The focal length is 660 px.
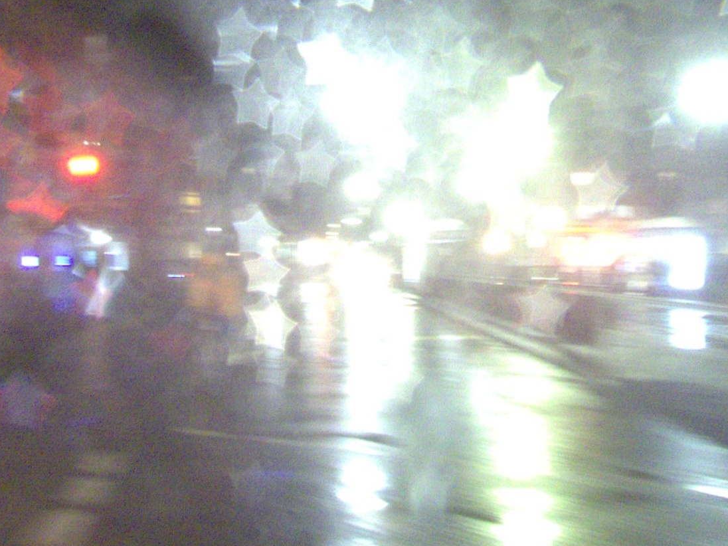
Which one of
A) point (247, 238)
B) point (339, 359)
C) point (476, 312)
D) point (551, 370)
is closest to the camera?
point (551, 370)

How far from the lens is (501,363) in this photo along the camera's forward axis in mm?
10117

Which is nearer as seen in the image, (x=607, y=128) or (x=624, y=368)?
(x=624, y=368)

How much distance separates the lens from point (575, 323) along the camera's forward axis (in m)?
10.0

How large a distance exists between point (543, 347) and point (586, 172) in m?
52.9

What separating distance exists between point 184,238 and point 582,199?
34809mm

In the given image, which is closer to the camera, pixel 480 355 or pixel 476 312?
pixel 480 355

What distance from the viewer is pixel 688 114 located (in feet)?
186

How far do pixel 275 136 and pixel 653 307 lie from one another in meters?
20.5

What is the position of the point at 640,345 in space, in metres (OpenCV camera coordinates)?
(4.43, 1.12, 11.08)

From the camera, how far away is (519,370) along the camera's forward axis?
914 cm

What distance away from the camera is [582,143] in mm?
62264

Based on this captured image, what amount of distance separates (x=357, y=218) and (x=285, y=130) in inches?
1004

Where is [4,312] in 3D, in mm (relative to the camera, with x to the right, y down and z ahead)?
(-5344, 576, 9485)

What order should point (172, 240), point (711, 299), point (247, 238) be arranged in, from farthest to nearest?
point (247, 238) → point (172, 240) → point (711, 299)

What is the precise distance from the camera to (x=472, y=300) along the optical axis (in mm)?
16612

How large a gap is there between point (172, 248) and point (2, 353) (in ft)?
148

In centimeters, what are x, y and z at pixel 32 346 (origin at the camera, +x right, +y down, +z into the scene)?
(-519, 112, 1006)

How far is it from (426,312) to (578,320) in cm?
1078

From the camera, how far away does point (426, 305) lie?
22.5 metres

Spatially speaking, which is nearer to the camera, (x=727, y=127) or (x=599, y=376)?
(x=599, y=376)

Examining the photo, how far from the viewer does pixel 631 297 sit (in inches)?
1148

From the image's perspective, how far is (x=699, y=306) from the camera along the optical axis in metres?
21.4
